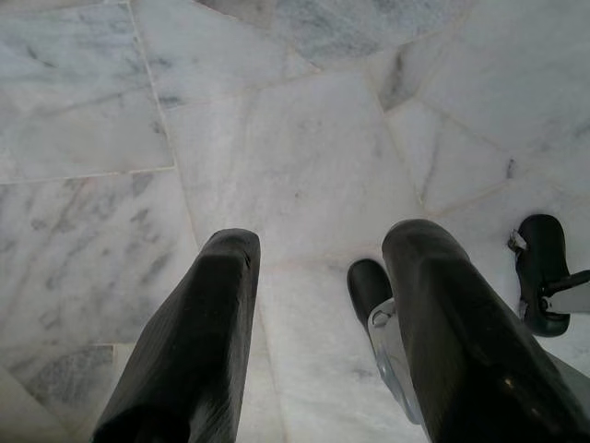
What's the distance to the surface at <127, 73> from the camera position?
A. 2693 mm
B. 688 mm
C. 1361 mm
B
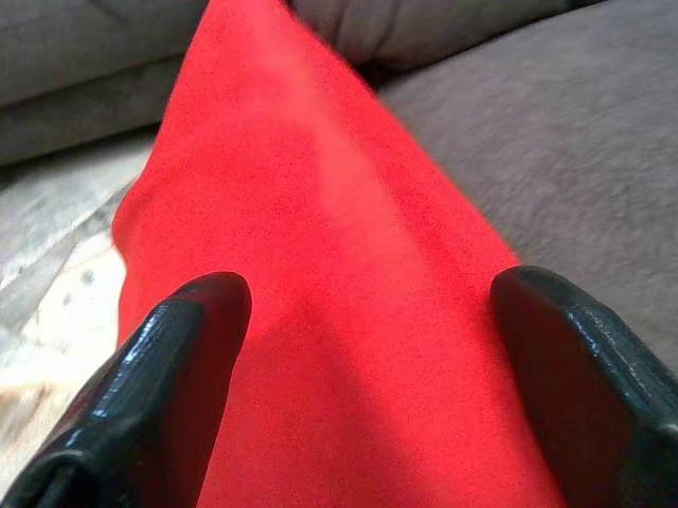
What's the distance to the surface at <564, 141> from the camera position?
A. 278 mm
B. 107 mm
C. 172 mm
C
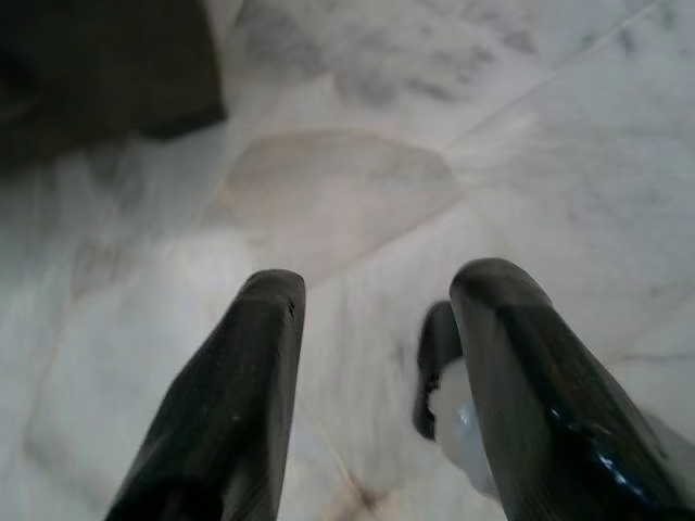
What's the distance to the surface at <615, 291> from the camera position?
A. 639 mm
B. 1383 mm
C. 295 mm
A
